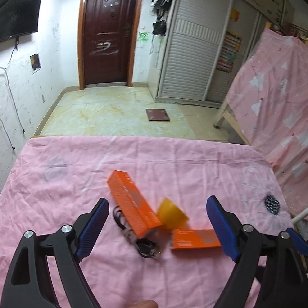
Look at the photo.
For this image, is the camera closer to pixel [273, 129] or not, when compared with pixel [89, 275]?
nope
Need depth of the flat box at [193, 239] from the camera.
5.6 inches
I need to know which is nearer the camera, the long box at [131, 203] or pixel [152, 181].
the long box at [131, 203]
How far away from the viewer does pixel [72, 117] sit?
60.4 inches
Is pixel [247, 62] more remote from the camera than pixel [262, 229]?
yep
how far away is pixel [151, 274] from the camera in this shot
5.0 inches
